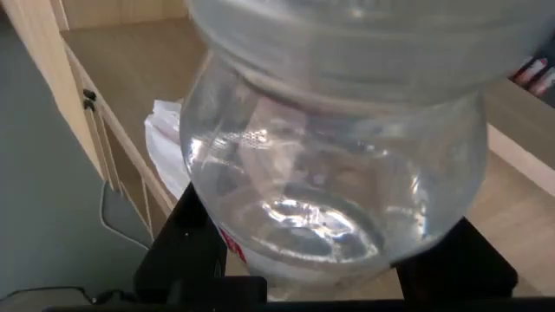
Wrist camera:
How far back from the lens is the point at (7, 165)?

roughly 106.1 centimetres

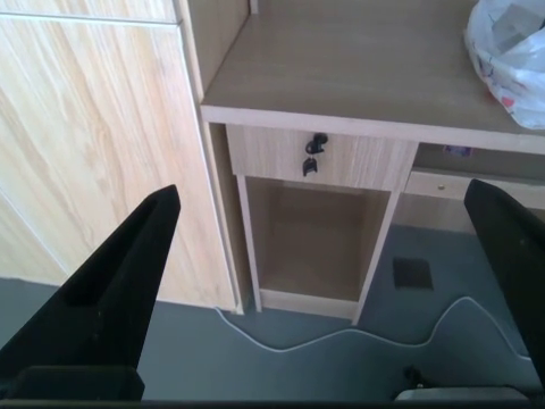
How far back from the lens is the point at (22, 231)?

roughly 85.6 centimetres

